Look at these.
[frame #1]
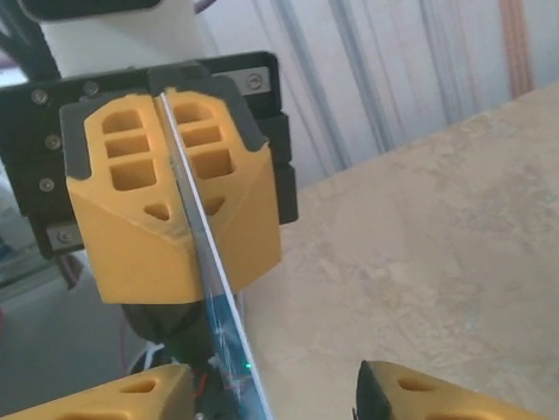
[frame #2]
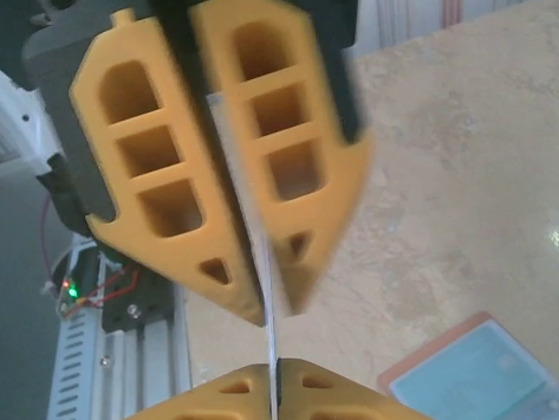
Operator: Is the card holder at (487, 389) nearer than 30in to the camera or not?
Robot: Yes.
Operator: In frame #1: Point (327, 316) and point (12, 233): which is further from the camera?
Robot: point (12, 233)
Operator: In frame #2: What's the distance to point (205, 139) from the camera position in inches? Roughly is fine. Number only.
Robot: 4
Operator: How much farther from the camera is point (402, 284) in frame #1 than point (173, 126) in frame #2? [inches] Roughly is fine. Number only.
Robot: 15
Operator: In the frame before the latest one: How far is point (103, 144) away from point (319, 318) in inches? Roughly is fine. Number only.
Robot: 16
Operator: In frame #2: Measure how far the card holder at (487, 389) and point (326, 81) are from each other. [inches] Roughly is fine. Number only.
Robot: 12
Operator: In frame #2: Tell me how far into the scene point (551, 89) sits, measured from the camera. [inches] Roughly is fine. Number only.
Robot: 21
